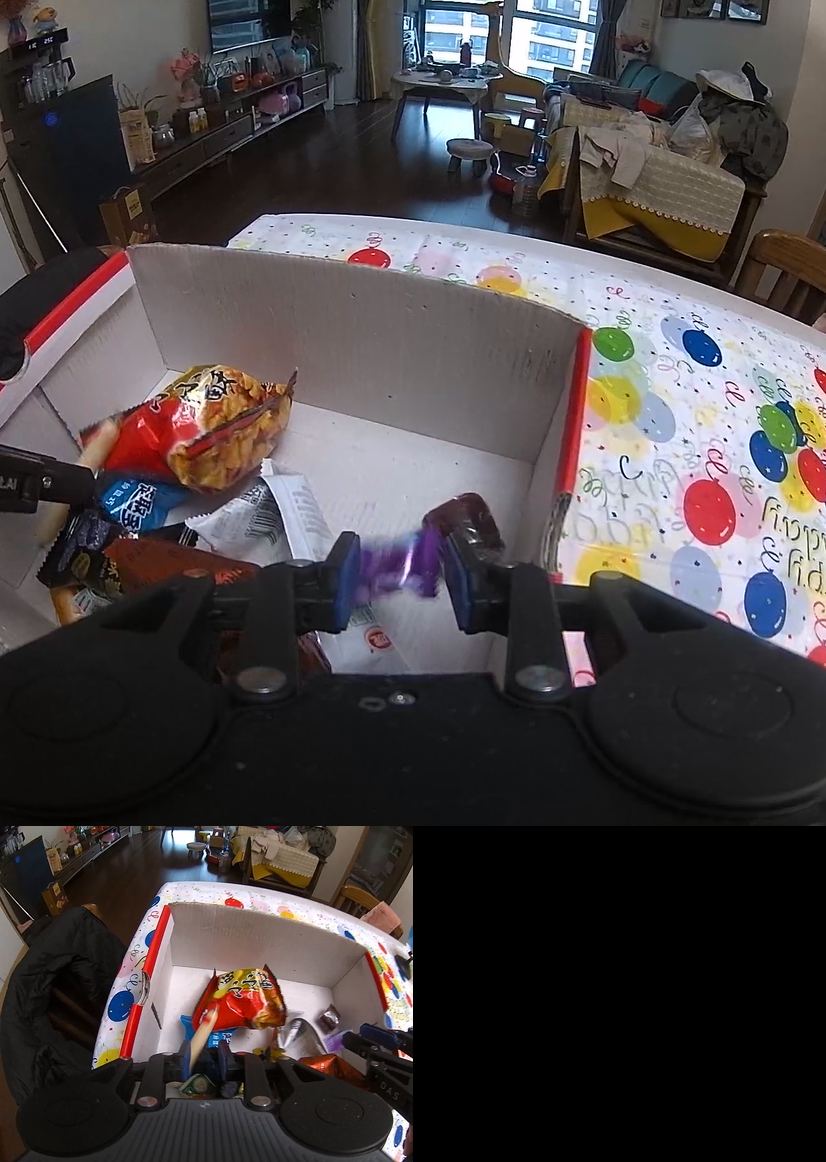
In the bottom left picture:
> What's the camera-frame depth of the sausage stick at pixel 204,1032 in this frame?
About 6.1 inches.
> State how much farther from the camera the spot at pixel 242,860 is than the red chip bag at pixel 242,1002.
About 51.9 inches.
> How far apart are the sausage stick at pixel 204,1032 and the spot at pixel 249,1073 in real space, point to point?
About 3.0 inches.
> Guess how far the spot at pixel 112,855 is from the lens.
About 83.2 inches.
